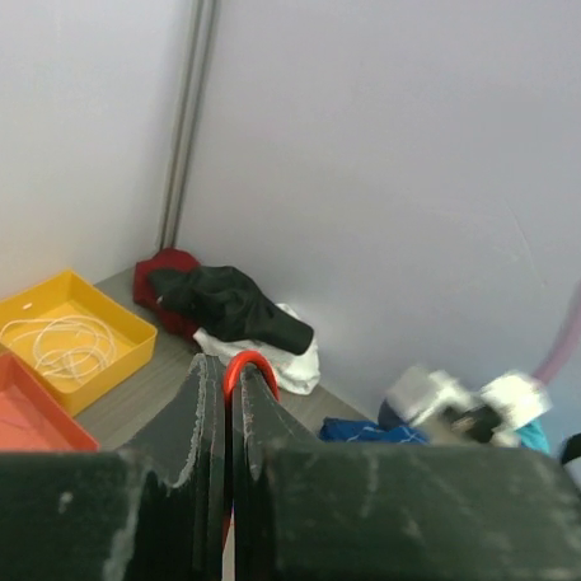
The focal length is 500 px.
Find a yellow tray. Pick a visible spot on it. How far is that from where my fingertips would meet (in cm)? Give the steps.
Where the fingertips would meet: pixel (226, 369), depth ≈ 14.9 cm
Yellow tray: pixel (65, 295), depth ≈ 83.0 cm
Forward = object depth - fingertip depth = 83.0 - 14.9 = 68.1 cm
Right of the fingertips ≈ -28.3 cm
Down from the fingertips ≈ -3.9 cm
Total distance = √(forward² + right² + down²) = √(68.1² + (-28.3)² + (-3.9)²) = 73.8 cm
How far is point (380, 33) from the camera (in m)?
0.623
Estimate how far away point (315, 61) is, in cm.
68.5
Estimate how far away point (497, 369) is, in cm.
69.7
